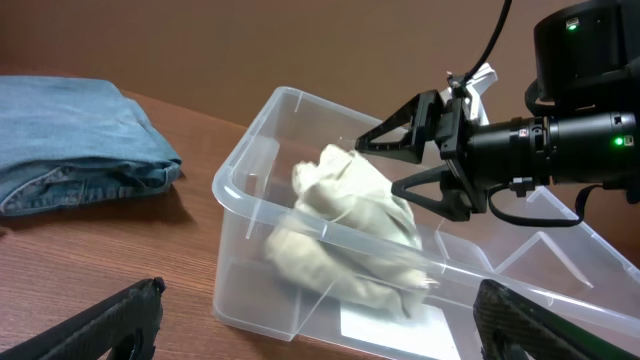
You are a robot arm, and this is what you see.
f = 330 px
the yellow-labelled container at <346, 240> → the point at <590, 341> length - Not in view.
